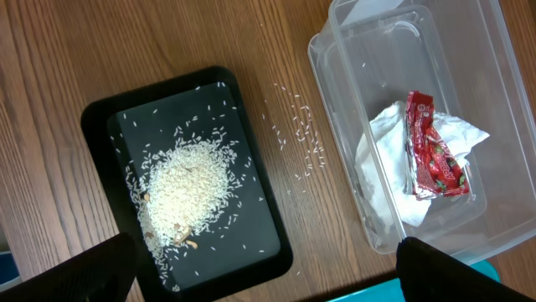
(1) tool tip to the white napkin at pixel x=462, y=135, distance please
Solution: 35.5 centimetres
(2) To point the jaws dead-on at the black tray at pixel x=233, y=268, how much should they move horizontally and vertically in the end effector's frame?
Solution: 4.9 centimetres to the left; 23.1 centimetres down
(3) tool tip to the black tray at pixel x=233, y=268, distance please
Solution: 30.4 centimetres
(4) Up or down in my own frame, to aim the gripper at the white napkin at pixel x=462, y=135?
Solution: down
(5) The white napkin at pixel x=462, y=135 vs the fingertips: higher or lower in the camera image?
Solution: higher
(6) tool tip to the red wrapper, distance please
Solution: 31.4 centimetres
